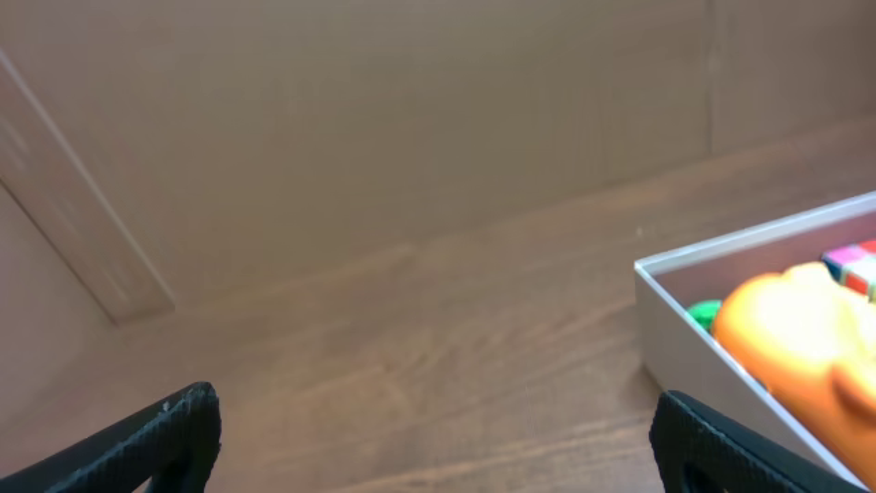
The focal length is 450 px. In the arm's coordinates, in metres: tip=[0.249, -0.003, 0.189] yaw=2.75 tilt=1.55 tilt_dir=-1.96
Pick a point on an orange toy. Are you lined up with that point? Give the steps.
Orange toy: pixel (794, 329)
Spot straight below the gripper: below the image
Gap right in the image ~ 0.158 m
Gap up in the image ~ 0.112 m
Image right, in the arm's axes = (cos(yaw), sin(yaw)) = (cos(2.75), sin(2.75)) = (-0.924, 0.382)
Image up, in the arm's axes = (-sin(yaw), cos(yaw)) = (-0.382, -0.924)
Move = gap right * image right + gap up * image up = 0.158 * (-0.924, 0.382) + 0.112 * (-0.382, -0.924) = (-0.189, -0.043) m
Goal = tip + move = (0.249, -0.003) + (-0.189, -0.043) = (0.060, -0.046) m
Length of the move = sqrt((-0.189)**2 + (-0.043)**2) = 0.194 m
Lined up (within 0.02 m)? 0.194 >= 0.02, so no
